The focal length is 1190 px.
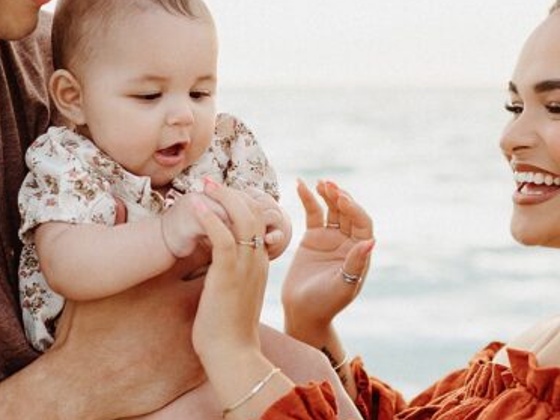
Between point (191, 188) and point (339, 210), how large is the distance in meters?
0.53

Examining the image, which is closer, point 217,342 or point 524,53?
point 217,342

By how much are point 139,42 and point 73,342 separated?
23.3 inches

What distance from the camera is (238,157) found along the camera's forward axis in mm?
2491

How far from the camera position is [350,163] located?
67.5ft

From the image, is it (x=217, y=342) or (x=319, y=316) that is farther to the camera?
(x=319, y=316)

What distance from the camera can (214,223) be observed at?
207 cm

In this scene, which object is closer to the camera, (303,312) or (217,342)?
(217,342)

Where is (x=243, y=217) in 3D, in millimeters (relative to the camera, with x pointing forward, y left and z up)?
(2127, 66, -14)

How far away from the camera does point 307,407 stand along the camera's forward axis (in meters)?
2.12

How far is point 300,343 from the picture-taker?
2.44 meters

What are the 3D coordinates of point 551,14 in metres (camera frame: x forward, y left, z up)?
(2.51, -0.57, 0.41)

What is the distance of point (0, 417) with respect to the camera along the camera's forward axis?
1.89 meters

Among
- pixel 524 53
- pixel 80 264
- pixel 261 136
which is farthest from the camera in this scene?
pixel 261 136

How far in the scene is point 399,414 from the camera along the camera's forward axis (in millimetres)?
2697

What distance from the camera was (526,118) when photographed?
2.44m

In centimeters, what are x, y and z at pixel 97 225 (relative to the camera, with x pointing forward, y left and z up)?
(208, 32, -3)

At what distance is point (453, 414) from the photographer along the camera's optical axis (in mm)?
2404

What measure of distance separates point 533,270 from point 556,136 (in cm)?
1125

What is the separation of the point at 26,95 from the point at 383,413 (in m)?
1.07

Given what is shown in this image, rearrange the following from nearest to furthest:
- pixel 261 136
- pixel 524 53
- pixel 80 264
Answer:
pixel 80 264
pixel 524 53
pixel 261 136

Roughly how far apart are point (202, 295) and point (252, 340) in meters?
0.12

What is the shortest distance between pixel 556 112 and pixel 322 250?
26.5 inches
